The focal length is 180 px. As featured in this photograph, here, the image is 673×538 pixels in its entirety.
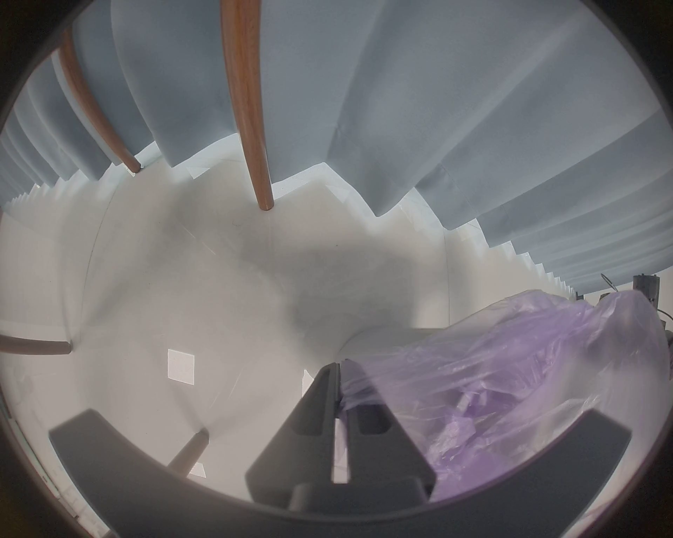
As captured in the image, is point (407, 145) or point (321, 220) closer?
point (407, 145)

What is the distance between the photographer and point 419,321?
1.102 ft

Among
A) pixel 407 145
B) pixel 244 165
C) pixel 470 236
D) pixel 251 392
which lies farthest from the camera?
pixel 470 236

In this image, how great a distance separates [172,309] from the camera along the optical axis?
0.22 m

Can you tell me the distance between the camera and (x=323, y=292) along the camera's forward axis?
0.30 m

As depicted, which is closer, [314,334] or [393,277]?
[314,334]

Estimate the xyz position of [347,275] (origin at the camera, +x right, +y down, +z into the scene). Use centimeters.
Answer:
(1.9, 1.1, 31.5)

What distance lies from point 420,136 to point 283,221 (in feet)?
0.79

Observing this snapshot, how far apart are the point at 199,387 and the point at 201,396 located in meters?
0.02

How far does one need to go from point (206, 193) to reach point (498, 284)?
76.6 cm

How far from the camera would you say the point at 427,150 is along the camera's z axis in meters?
0.18

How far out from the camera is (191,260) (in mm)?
248

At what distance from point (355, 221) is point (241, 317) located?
26.0 cm

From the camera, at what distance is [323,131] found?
0.784ft

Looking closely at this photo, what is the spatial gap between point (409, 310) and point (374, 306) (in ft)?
0.25

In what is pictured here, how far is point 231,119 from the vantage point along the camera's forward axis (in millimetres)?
236

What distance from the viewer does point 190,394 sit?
0.20 m

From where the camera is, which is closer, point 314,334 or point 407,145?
point 407,145

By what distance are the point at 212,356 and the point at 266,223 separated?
23.1cm

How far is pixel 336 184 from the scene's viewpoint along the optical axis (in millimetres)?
345

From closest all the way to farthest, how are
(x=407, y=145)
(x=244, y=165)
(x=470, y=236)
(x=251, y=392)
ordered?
(x=407, y=145) → (x=251, y=392) → (x=244, y=165) → (x=470, y=236)

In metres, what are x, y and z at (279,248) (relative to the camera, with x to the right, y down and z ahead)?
(-0.095, -0.035, 0.293)

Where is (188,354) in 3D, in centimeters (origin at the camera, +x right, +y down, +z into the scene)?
(-22.9, 13.2, 21.5)
